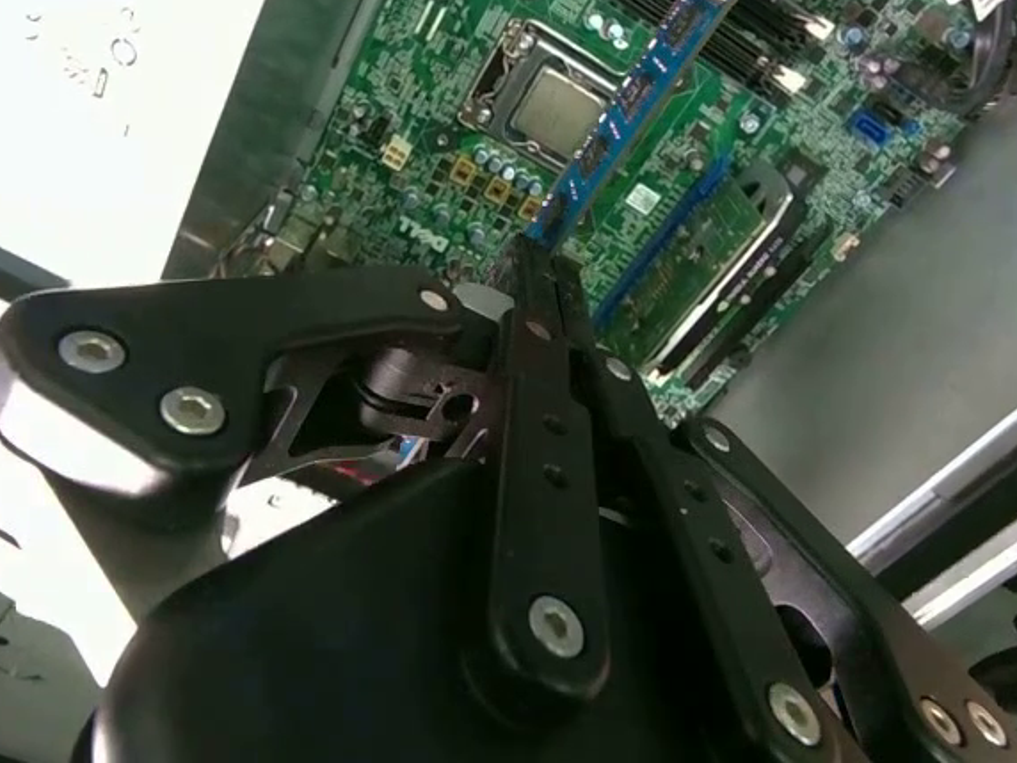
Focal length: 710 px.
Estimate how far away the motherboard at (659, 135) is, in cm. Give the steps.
Physical size ≈ 24.8 cm
Edges: (374, 24), (875, 220)
Size in pixels = √((875 - 374)² + (220 - 24)²) = 538 px
Depth = focal length × physical size / size in pixels = 710 × 24.8 / 538 = 32.7 cm
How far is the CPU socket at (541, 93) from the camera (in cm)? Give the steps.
Physical size ≈ 5.0 cm
Edges: (511, 147), (570, 44)
Size in pixels = √((570 - 511)² + (147 - 44)²) = 119 px
Depth = focal length × physical size / size in pixels = 710 × 5.0 / 119 = 29.8 cm
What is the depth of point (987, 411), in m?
0.217
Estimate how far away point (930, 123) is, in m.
0.305
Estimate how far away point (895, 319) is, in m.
0.295
